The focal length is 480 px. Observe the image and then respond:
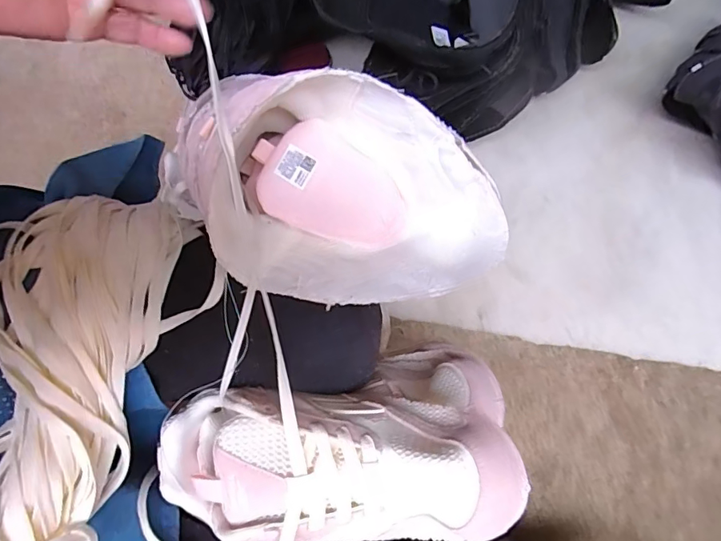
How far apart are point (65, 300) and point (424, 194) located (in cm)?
25.1

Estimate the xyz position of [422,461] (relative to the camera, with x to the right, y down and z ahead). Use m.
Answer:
(0.035, 0.108, 0.276)

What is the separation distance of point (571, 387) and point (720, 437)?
0.718 feet

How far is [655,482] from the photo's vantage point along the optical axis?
712mm

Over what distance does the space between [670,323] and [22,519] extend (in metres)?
0.825

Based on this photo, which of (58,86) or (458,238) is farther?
(58,86)

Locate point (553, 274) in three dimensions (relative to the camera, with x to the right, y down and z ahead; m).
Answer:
(0.290, 0.007, 0.755)

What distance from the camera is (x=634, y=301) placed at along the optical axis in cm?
76.3

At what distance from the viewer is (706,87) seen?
2.640 ft

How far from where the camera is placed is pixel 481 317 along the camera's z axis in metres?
0.721

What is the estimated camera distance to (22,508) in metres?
0.254

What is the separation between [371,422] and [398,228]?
0.136 m

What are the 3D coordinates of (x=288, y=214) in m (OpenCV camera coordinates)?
(-0.054, -0.042, 0.351)

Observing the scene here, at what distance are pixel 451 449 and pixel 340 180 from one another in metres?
0.197

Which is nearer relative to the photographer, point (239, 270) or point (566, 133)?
point (239, 270)

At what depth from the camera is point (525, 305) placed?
0.735 m

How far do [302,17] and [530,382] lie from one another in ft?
2.016

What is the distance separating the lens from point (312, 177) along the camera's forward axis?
354mm

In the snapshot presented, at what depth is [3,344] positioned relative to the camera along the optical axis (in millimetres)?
277

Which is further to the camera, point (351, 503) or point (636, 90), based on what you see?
point (636, 90)

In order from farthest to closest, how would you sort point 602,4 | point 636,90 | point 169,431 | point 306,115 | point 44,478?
point 636,90 → point 602,4 → point 306,115 → point 169,431 → point 44,478

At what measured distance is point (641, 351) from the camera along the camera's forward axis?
0.744 metres

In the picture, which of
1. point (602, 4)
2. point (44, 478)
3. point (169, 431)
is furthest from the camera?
point (602, 4)
